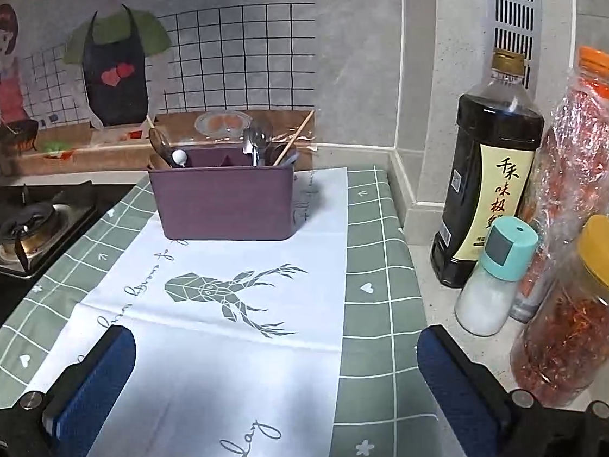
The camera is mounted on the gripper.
What depth would a depth sensor at the camera report for the wooden chopstick near (309,117), in centimeters? A rough figure will do. Digits only. 56
I'm about to grab the purple holder near (218,198). How wide is it, in centimeters? A rough figure will do. Digits only. 18
What's the distance between the wooden chopstick near (309,117) and the purple holder near (218,198), in centimeters? A rough figure will do. Digits only. 25
